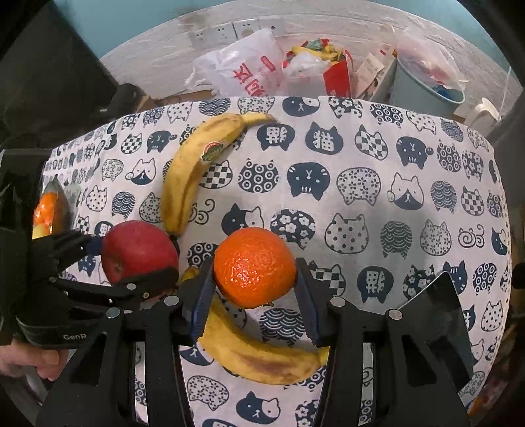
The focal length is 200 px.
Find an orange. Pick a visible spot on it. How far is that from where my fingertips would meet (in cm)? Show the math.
Where the fingertips would meet: at (255, 268), depth ~ 12.9 cm
Orange: at (254, 268), depth ~ 9.3 cm
Ahead = object depth - fingertip depth = 9.3 - 12.9 = -3.6 cm
Right of the fingertips ~ -0.1 cm
Down from the fingertips ~ -1.0 cm
Distance = sqrt(ahead**2 + right**2 + down**2) = sqrt((-3.6)**2 + (-0.1)**2 + (-1.0)**2) = 3.7 cm
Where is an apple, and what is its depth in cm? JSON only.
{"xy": [139, 251], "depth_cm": 14.0}
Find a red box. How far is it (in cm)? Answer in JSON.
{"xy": [338, 79], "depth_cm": 41.3}
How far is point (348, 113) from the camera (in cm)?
17.5
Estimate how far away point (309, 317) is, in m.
0.076
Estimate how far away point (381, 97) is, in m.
0.477
